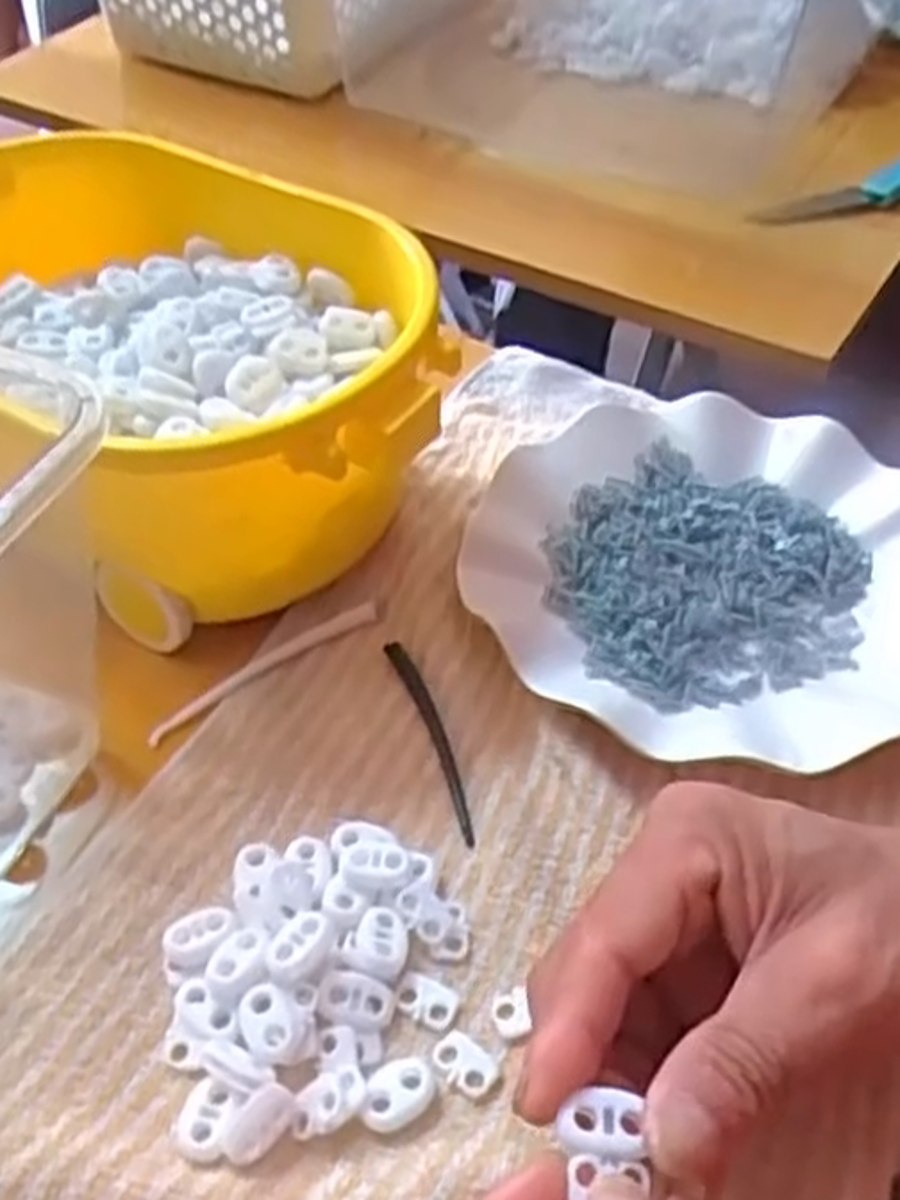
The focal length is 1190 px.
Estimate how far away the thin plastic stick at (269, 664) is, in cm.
42.7
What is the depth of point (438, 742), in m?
0.40
